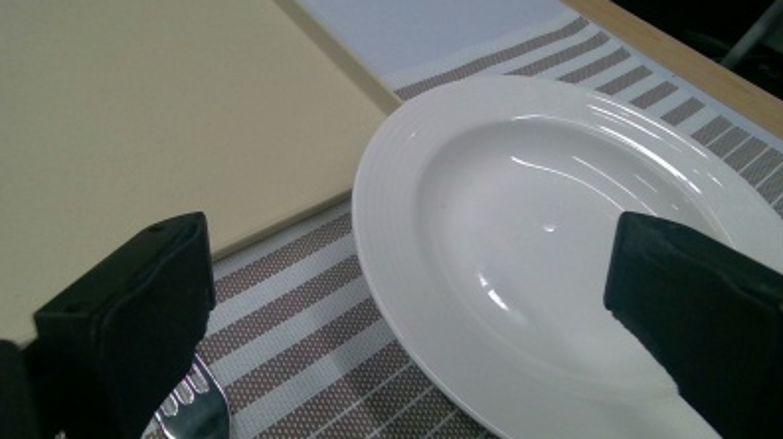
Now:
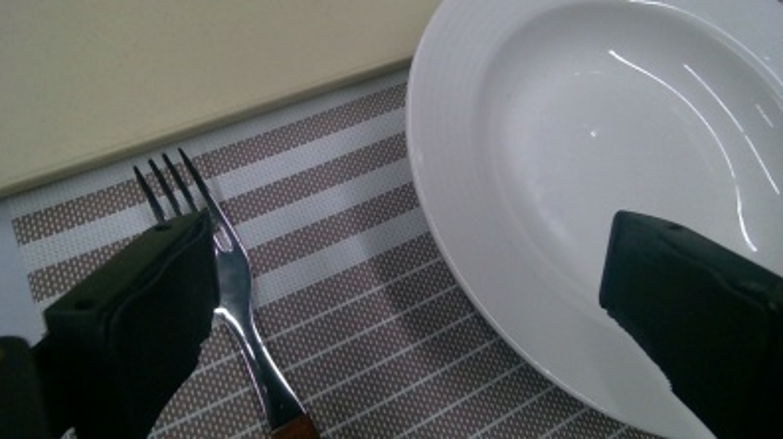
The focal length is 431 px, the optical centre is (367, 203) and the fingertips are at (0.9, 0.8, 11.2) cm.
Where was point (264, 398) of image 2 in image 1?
out of view
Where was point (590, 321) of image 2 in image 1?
[560, 393]
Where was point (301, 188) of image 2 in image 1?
[271, 318]
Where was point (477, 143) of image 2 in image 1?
[421, 247]
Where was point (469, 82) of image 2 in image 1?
[403, 198]
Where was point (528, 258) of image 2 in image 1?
[490, 342]
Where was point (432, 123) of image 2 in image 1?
[377, 235]
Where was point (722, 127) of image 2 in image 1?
[622, 199]
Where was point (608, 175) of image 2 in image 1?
[544, 257]
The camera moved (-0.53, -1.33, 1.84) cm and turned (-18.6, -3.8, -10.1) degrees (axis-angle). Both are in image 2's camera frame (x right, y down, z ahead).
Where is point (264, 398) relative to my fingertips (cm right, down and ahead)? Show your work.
Same point in image 1: out of view, so can't triangulate
Depth ≈ 15.4 cm
Right of the camera = (x - centre x) * depth / focal length = (264 - 367) * 15.4 / 431 = -3.7 cm
Down from the camera = (y - centre y) * depth / focal length = (398 - 203) * 15.4 / 431 = 7.0 cm
Offset = (right, down, depth) - fingertips = (-3.7, 7.0, 15.4) - (0.9, 0.8, 11.2) = (-4.6, 6.2, 4.2) cm
Between the fingers? no
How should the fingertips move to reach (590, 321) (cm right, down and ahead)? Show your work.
Same point in image 1: (560, 393)
Lens distortion: small
With the camera's turn undone = (560, 393) rotated by (18.6, 3.8, 10.1) degrees = (553, 276)
Shift in y = 276 - 321 = -45 px
Pixels from centre = 276 - 203 = 73 px
Depth = (focal length * move down - pixels from centre * move ahead) / shift = (431 * (-1.33) - 73 * 1.84) / (-45) = (-573.23 - 134.32) / (-45) = -707.55 / (-45) = 15.7 cm
Right of the camera = (x - centre x) * depth / focal length = (590 - 367) * 15.7 / 431 = 8.1 cm
Down from the camera = (y - centre y) * depth / focal length = (321 - 203) * 15.7 / 431 = 4.3 cm
Offset = (right, down, depth) - fingertips = (8.1, 4.3, 15.7) - (0.9, 0.8, 11.2) = (7.2, 3.5, 4.5) cm
Between the fingers? no
